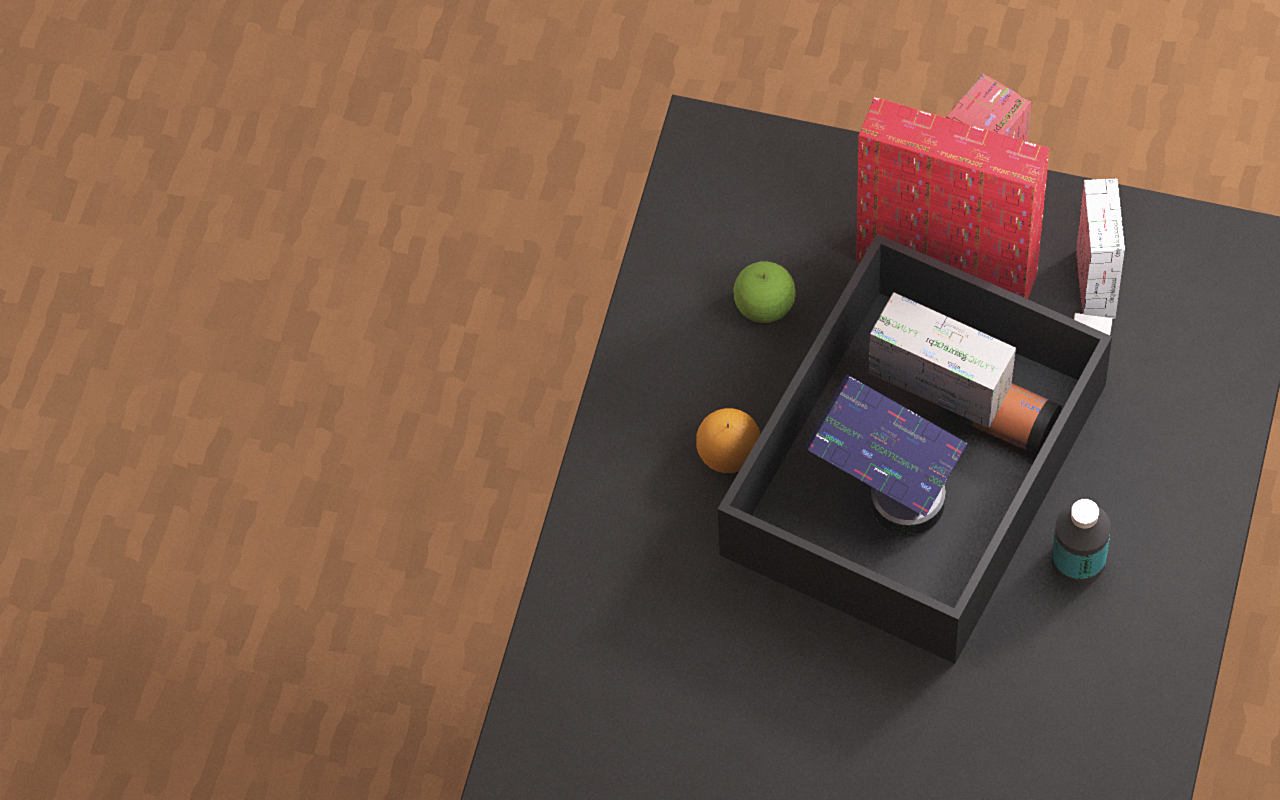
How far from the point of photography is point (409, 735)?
5.453 m

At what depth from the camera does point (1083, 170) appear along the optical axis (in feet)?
19.105

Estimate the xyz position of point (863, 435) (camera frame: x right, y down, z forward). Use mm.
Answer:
(252, 40, 4605)

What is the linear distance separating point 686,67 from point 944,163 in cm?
137.2

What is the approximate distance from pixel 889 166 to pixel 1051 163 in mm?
1219

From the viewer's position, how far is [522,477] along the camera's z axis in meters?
5.627

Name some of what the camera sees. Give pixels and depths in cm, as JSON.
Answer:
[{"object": "bottle", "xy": [1081, 542], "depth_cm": 458.1}]

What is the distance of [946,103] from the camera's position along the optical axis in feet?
19.305

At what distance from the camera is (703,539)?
4.707m

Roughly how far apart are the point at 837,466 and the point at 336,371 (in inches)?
50.74

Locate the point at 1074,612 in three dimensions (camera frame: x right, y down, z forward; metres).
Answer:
(0.493, 0.241, 4.646)

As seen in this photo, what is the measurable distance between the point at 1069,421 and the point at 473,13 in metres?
1.635

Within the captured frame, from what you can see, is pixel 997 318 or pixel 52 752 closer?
pixel 997 318

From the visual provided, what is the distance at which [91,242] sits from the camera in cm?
582.8

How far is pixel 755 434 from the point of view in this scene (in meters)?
4.706

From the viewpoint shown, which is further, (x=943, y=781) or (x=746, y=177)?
(x=746, y=177)

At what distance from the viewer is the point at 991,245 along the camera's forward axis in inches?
185.90

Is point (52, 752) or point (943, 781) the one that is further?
point (52, 752)
